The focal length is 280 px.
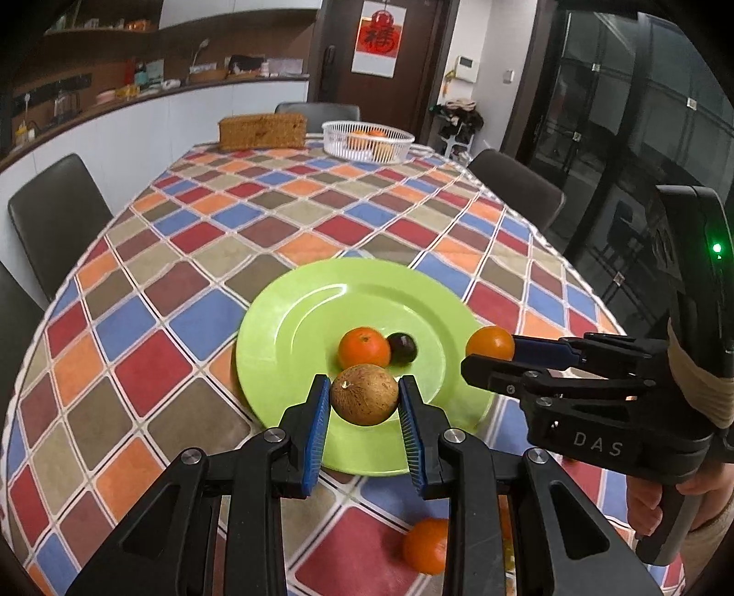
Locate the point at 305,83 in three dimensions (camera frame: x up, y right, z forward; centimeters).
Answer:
(138.2, -35.1, 126.9)

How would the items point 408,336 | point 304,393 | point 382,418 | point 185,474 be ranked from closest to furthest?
1. point 185,474
2. point 382,418
3. point 304,393
4. point 408,336

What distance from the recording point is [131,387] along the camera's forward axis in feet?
0.576

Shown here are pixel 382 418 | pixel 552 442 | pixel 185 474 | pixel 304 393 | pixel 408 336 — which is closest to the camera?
pixel 185 474

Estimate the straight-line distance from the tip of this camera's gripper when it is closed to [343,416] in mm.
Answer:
22

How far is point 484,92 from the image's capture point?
148.6cm

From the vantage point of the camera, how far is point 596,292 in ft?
3.483

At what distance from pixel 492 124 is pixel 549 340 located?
6.777ft

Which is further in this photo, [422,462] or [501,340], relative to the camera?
[501,340]

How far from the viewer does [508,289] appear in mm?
351

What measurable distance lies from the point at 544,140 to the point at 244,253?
1.866 metres

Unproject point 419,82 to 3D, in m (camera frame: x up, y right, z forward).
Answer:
(1.848, 0.449, 1.682)

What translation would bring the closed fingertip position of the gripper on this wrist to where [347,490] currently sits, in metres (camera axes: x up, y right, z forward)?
(-0.085, -0.011, 0.031)

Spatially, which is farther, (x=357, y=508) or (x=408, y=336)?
(x=408, y=336)

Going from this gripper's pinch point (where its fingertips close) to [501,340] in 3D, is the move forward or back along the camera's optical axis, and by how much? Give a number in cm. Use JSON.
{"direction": "forward", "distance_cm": 2.5}

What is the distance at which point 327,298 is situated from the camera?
27.3 centimetres

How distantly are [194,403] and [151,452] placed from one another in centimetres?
5.6

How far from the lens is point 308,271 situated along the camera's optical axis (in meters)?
0.281

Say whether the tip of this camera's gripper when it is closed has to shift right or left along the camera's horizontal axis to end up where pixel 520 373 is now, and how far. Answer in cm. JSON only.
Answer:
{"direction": "right", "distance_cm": 7.8}

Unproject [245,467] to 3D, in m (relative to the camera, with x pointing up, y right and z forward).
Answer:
(-0.042, -0.032, 0.064)

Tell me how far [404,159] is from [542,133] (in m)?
1.336

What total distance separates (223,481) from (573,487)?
0.097 metres

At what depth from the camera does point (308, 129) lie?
36.34 inches

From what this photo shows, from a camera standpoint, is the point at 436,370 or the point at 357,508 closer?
the point at 357,508

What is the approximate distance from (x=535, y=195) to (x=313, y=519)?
74.0 centimetres

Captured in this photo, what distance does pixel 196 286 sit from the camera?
0.270m

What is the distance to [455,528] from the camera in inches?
1.85
